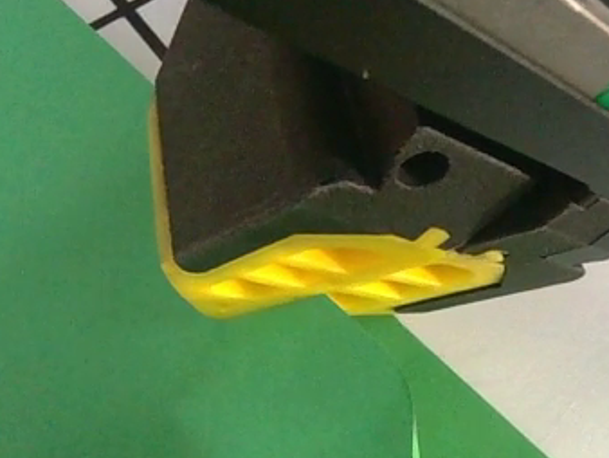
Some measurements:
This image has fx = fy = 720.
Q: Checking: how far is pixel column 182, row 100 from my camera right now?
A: 10.7 cm or so.
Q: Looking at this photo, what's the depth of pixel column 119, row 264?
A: Looks like 18.9 cm.
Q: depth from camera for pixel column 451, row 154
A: It's 7.3 cm away.
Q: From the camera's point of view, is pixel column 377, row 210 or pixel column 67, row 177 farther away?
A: I'd go with pixel column 67, row 177.
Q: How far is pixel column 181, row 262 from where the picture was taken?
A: Roughly 9.9 cm from the viewpoint.
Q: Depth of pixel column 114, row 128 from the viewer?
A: Its depth is about 20.8 cm.
